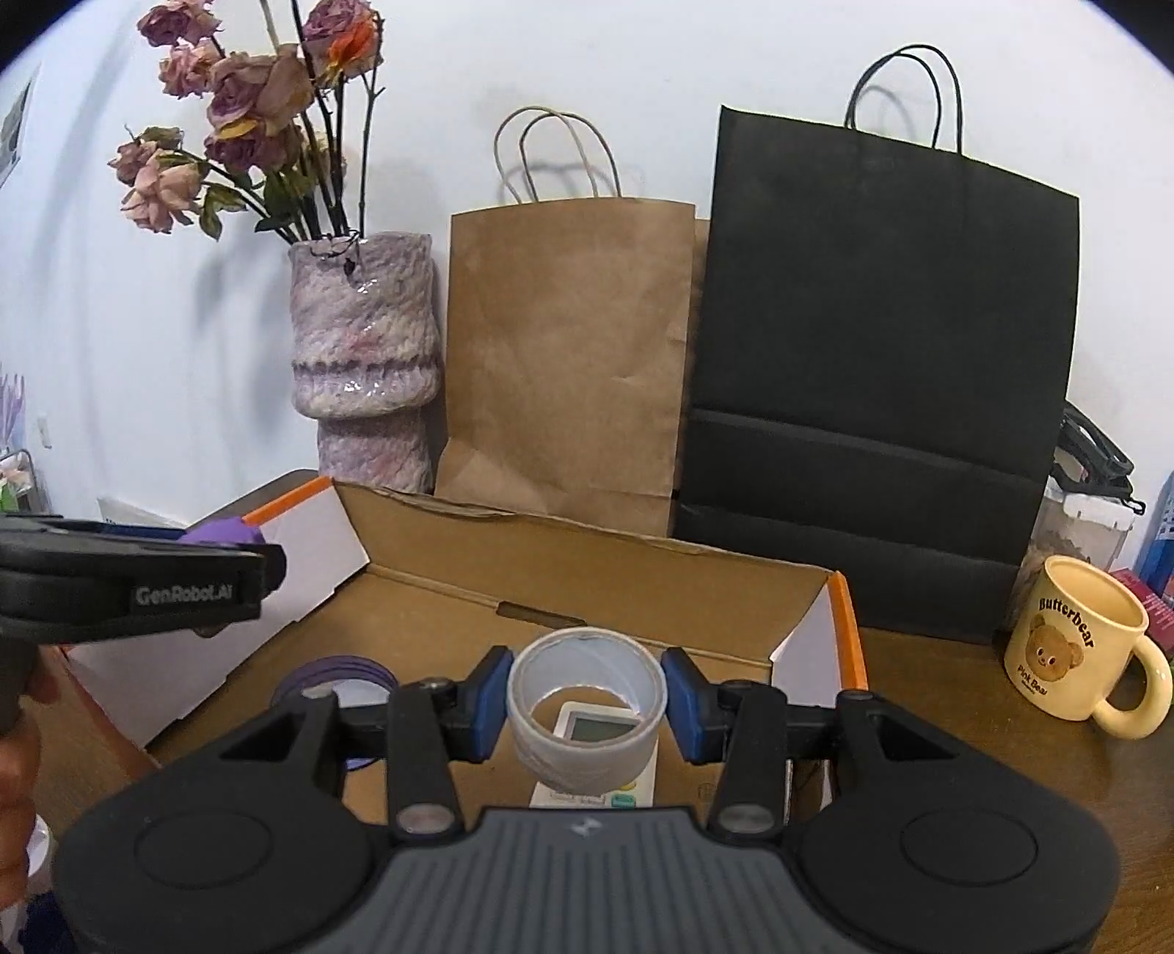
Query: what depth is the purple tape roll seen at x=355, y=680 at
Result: 25.8 cm or so.
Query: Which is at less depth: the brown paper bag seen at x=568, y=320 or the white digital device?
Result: The white digital device is nearer.
